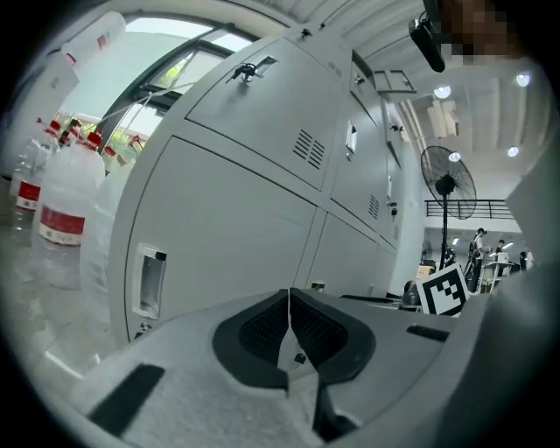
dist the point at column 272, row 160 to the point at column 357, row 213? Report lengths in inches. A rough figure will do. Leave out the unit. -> 10
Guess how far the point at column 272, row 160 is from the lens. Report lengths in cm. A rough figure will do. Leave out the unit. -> 20
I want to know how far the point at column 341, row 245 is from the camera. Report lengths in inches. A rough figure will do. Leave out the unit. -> 11
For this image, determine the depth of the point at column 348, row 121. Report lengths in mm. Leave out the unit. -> 312
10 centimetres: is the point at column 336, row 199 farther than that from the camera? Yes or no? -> Yes
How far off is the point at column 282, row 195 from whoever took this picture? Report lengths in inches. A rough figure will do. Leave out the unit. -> 8
